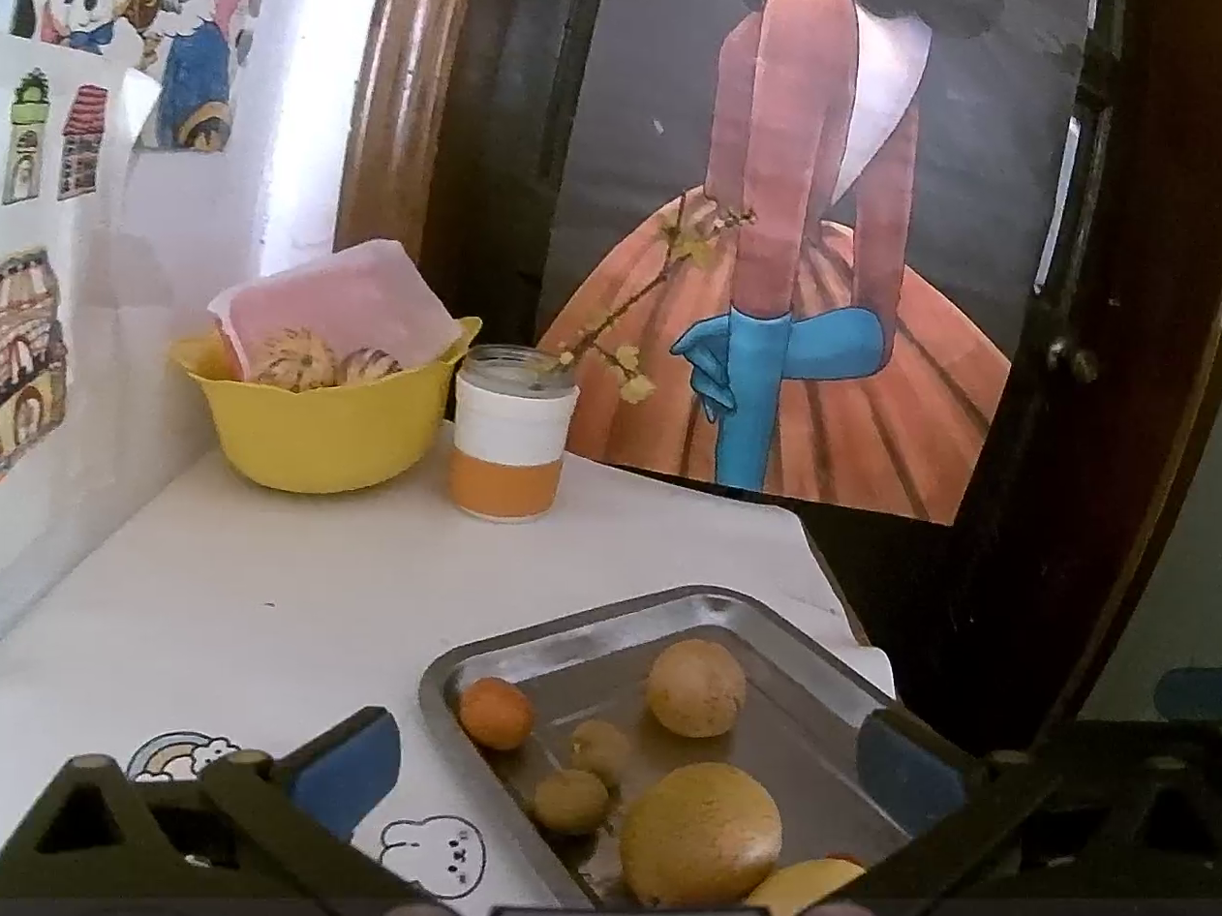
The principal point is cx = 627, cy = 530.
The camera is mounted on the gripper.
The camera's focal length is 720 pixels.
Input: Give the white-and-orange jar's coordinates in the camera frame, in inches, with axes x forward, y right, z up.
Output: (18.2, -3.0, 2.3)
